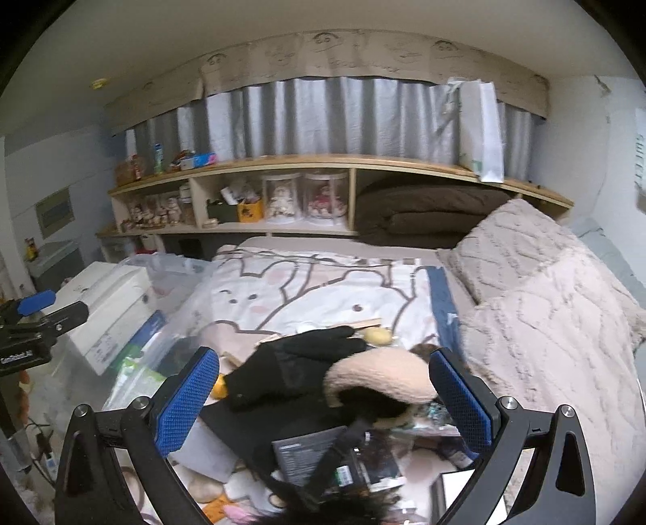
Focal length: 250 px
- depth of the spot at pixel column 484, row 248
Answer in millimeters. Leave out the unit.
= 645
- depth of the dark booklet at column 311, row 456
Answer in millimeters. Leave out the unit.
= 256
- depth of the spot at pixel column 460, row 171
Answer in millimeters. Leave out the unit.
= 740
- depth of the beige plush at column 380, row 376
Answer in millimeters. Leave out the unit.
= 272
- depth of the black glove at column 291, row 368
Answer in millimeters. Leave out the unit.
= 358
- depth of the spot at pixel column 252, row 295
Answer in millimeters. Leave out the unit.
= 657
